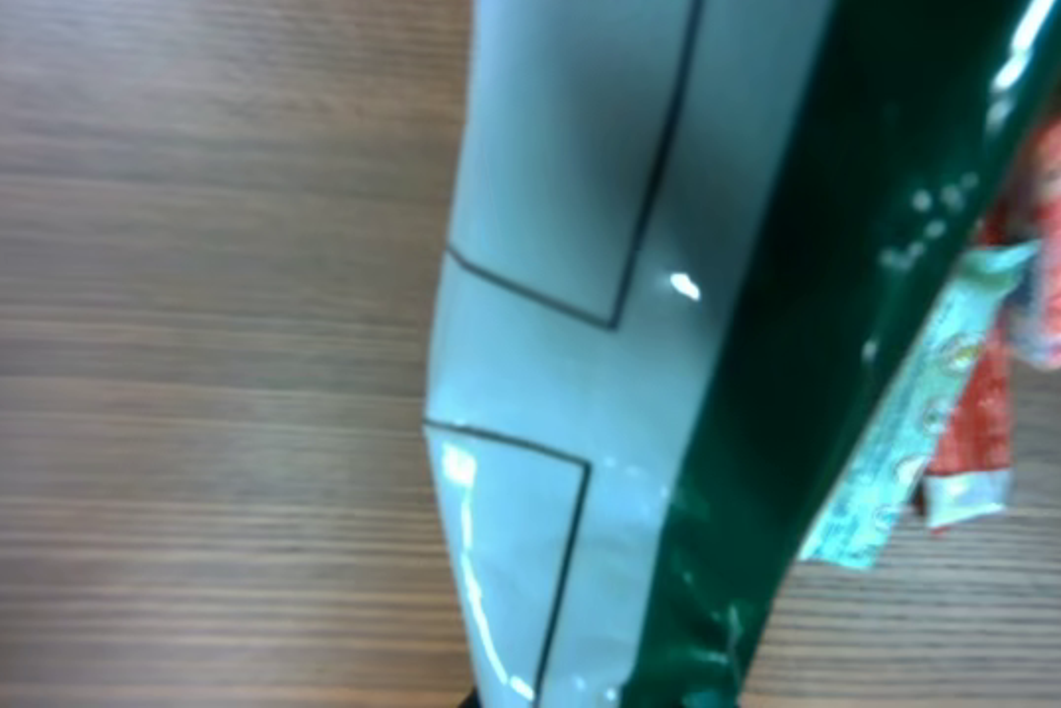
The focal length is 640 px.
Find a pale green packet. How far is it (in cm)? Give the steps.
Pixel: (854, 521)
Endpoints: (833, 562), (1007, 246)
Size in the image = sqrt((1007 - 833)**2 + (562 - 246)**2) = 361 px
Actual size ~ 10.4 cm
Distance = focal length * actual size / size in the image = 640 * 10.4 / 361 = 18.4 cm
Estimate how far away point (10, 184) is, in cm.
17.8
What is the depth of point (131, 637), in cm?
24.8
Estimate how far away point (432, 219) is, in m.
0.186
